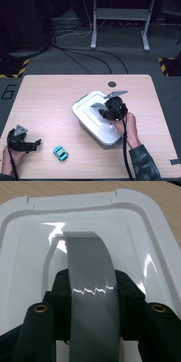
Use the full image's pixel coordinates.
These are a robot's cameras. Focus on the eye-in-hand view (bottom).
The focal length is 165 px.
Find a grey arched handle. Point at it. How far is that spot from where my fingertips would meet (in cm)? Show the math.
Where the fingertips would meet: pixel (88, 280), depth ≈ 11.2 cm
Grey arched handle: pixel (90, 274), depth ≈ 8.8 cm
Forward = object depth - fingertip depth = 8.8 - 11.2 = -2.4 cm
Right of the fingertips ≈ -0.1 cm
Down from the fingertips ≈ -0.5 cm
Straight-line distance = √(forward² + right² + down²) = √((-2.4)² + (-0.1)² + (-0.5)²) = 2.5 cm
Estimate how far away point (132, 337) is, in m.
0.081
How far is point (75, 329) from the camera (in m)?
0.079
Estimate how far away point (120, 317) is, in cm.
8.1
